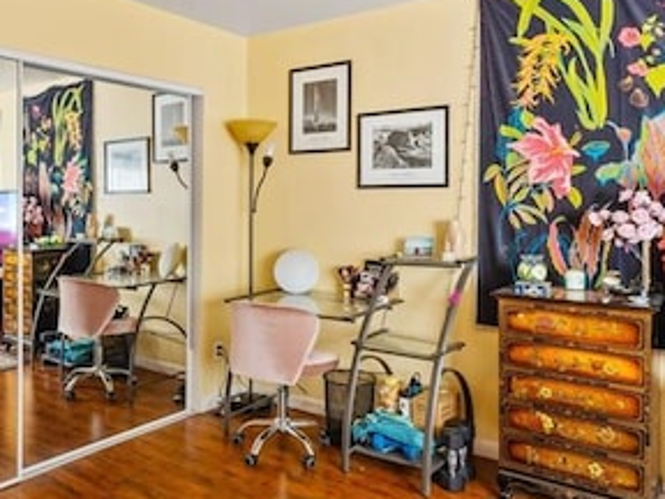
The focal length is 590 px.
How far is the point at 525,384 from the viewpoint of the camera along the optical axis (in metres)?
2.95

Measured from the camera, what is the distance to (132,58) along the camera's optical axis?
330 centimetres

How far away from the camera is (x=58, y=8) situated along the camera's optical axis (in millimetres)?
2866

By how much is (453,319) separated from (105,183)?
2.18m

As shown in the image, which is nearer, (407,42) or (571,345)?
(571,345)

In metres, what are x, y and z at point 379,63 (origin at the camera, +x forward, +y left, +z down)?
(3.68, -0.27, -1.18)

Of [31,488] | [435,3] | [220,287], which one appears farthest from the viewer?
[220,287]

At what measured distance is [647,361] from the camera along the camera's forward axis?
2.70 meters

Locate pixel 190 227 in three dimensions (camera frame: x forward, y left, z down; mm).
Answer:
(3911, 981, -159)

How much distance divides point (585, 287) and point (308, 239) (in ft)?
5.56

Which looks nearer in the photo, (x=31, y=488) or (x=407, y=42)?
(x=31, y=488)

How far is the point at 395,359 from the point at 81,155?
2.24m

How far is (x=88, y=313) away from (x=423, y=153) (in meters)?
2.22

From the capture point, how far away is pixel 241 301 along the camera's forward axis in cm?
336

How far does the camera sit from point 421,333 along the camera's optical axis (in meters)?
3.65

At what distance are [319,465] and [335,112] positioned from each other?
2.13 m

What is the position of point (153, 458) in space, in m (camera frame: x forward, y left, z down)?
(3.26, 1.00, 1.13)

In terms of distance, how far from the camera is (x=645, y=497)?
273cm

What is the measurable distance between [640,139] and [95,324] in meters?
3.09

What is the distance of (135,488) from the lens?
2905 millimetres

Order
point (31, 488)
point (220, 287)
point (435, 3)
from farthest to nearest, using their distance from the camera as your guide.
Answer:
point (220, 287), point (435, 3), point (31, 488)

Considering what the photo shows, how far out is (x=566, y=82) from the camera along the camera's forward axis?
313cm

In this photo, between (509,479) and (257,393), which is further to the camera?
(257,393)
